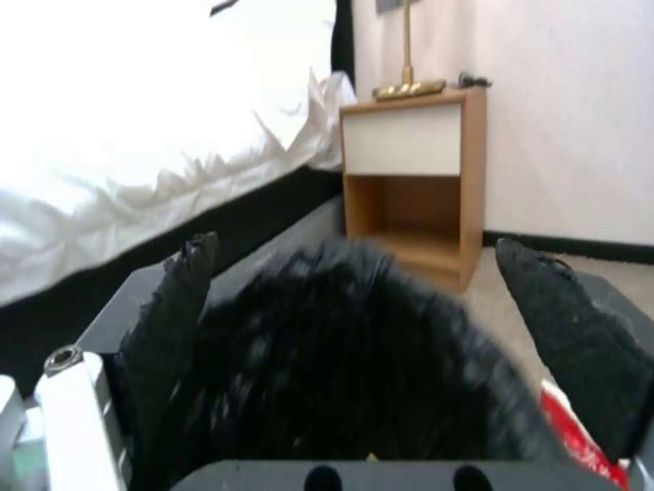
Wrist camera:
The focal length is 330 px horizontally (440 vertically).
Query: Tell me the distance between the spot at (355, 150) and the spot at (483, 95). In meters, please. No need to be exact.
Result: about 0.43m
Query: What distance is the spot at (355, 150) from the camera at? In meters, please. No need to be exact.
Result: about 1.07m
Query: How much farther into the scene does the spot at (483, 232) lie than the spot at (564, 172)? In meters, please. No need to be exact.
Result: about 0.16m
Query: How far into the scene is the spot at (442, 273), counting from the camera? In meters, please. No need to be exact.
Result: about 1.02m
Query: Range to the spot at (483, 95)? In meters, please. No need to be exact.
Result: about 1.05m
